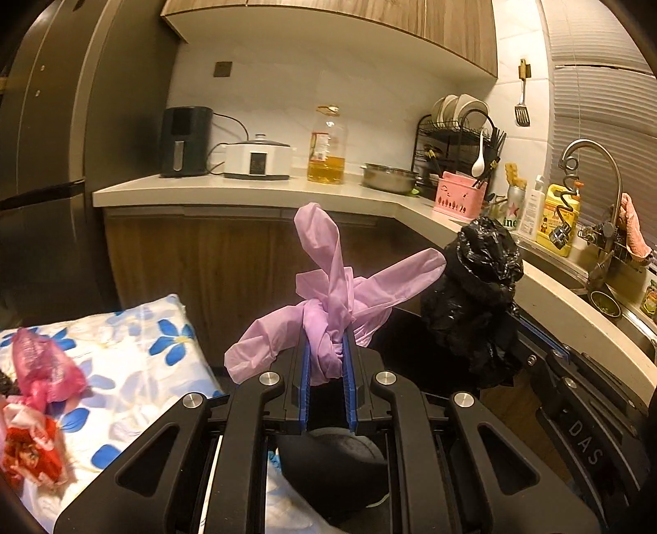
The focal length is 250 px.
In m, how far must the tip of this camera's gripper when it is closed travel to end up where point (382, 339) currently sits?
0.220

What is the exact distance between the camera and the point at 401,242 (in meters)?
0.738

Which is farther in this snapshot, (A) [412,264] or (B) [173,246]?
(B) [173,246]

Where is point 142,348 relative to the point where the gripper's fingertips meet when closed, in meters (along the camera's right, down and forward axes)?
(-0.264, 0.079, 0.151)

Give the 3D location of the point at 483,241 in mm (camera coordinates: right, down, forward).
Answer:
(79, -14, 111)

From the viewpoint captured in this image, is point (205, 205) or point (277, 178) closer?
point (205, 205)

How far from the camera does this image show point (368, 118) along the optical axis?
43.77 inches

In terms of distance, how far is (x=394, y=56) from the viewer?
0.924m

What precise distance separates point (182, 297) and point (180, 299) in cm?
1.7

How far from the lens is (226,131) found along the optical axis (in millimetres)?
1005

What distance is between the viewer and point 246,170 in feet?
2.707

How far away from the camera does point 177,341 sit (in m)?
0.313

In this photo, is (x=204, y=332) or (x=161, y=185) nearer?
(x=161, y=185)

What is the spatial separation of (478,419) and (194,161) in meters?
1.084

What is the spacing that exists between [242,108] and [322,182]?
21.96 inches

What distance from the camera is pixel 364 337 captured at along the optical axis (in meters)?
0.127

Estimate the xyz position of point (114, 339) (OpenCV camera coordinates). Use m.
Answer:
(-0.325, 0.109, 0.276)

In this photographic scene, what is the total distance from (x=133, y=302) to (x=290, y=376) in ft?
3.062

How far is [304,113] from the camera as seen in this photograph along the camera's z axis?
1049mm

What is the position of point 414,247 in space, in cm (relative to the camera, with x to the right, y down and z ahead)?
(24.1, -5.7, 66.5)

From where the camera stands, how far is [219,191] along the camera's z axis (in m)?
0.625

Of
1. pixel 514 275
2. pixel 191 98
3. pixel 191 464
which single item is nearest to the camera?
pixel 191 464

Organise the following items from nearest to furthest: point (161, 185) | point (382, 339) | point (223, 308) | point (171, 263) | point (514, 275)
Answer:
point (514, 275)
point (382, 339)
point (161, 185)
point (171, 263)
point (223, 308)

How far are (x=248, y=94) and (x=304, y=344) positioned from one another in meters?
1.262

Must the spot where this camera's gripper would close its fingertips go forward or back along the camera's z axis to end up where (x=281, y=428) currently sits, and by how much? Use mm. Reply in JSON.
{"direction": "back", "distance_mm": 67}

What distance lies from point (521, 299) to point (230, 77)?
53.60 inches

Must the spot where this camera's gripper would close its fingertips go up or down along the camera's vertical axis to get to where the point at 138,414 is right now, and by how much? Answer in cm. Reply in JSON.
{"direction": "down", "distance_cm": 12.6}
